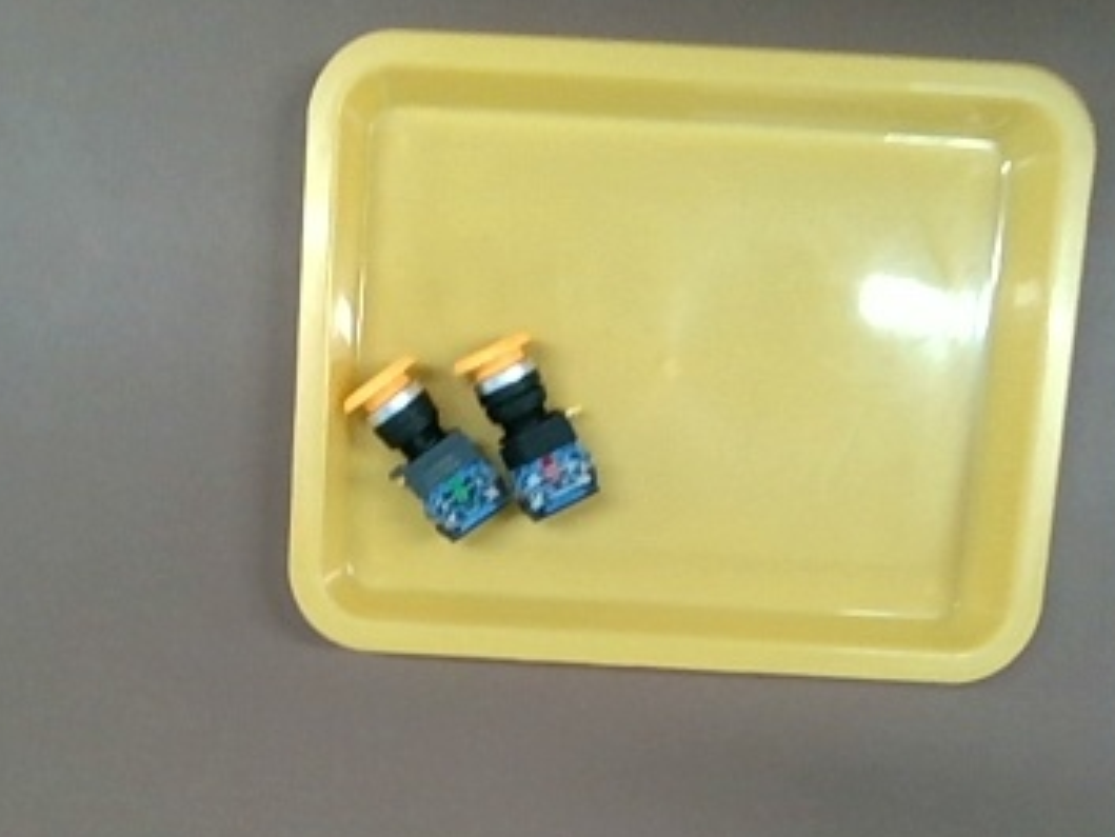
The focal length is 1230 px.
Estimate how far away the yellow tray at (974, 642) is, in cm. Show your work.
Physical span ≈ 34.0 cm
Edges: (298, 336), (1068, 379)
Apparent span = √((1068 − 298)² + (379 − 336)²) = 771 px
Depth = focal length × physical span ÷ apparent span = 1230 × 34.0 ÷ 771 = 54.2 cm
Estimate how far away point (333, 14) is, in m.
0.538
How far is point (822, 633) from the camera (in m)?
0.560
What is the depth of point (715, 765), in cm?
57.9
